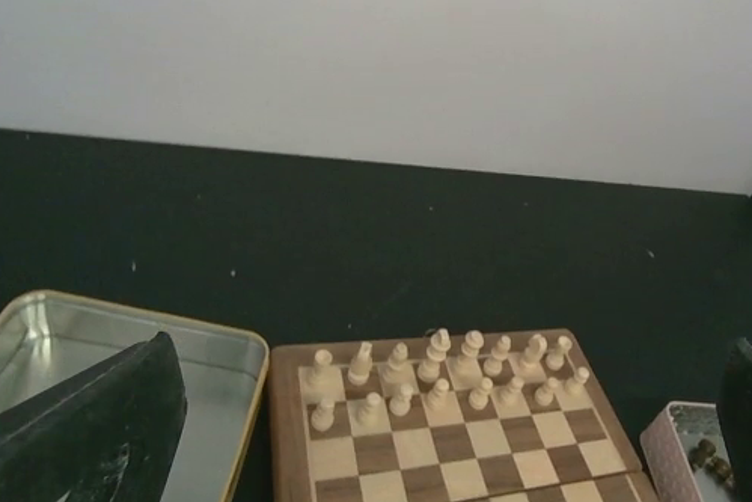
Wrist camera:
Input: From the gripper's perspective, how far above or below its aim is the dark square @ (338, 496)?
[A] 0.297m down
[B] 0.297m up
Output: [A] 0.297m down
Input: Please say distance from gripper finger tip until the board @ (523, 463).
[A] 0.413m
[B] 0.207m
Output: [A] 0.413m
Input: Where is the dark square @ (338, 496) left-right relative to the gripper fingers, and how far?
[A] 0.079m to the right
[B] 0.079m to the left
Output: [B] 0.079m to the left
